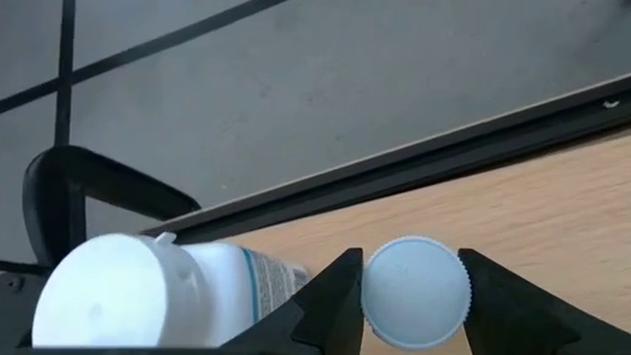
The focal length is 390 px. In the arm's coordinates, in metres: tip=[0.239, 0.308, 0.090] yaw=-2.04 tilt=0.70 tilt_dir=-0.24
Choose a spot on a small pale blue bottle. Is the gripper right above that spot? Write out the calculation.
Small pale blue bottle: at (414, 291)
Going straight down, the gripper lands at: (408, 270)
Gap right in the image ~ 0.003 m
Gap up in the image ~ -0.008 m
Image right, in the arm's axes = (cos(yaw), sin(yaw)) = (cos(-2.04), sin(-2.04)) = (-0.452, -0.892)
Image up, in the arm's axes = (-sin(yaw), cos(yaw)) = (0.892, -0.452)
Move = gap right * image right + gap up * image up = 0.003 * (-0.452, -0.892) + (-0.008) * (0.892, -0.452) = (-0.008, 0.001) m
Goal = tip + move = (0.239, 0.308) + (-0.008, 0.001) = (0.231, 0.309) m
Length of the move = sqrt((-0.008)**2 + 0.001**2) = 0.008 m
Lined up (within 0.02 m)? 0.008 < 0.02, so yes
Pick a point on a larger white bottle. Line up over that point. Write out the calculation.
Larger white bottle: at (141, 297)
Going straight down, the gripper lands at: (408, 270)
Gap right in the image ~ -0.058 m
Gap up in the image ~ -0.010 m
Image right, in the arm's axes = (cos(yaw), sin(yaw)) = (cos(-2.04), sin(-2.04)) = (-0.452, -0.892)
Image up, in the arm's axes = (-sin(yaw), cos(yaw)) = (0.892, -0.452)
Move = gap right * image right + gap up * image up = -0.058 * (-0.452, -0.892) + (-0.010) * (0.892, -0.452) = (0.017, 0.056) m
Goal = tip + move = (0.239, 0.308) + (0.017, 0.056) = (0.256, 0.364) m
Length of the move = sqrt(0.017**2 + 0.056**2) = 0.059 m
Lined up already (within 0.02 m)? 0.059 >= 0.02, so no
